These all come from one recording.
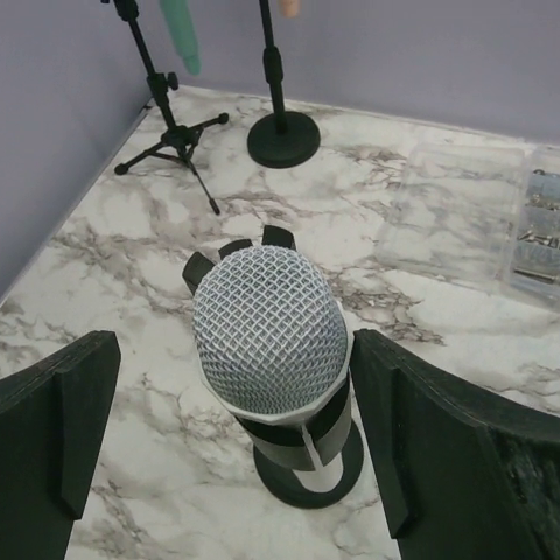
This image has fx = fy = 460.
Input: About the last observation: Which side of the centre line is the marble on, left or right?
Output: left
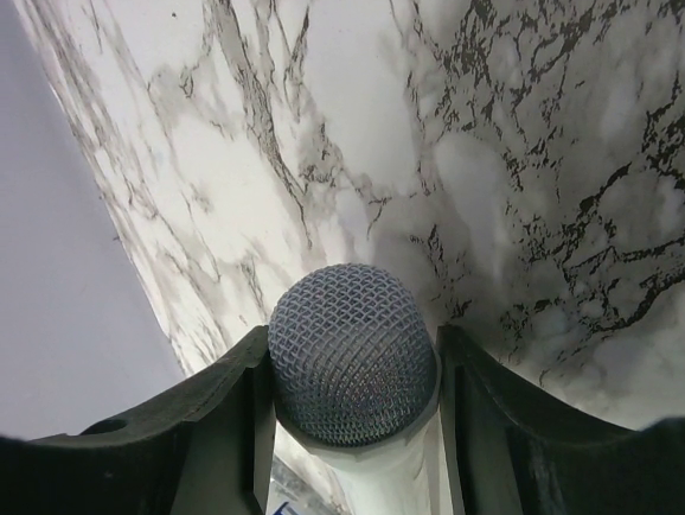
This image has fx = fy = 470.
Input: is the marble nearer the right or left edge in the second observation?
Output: right
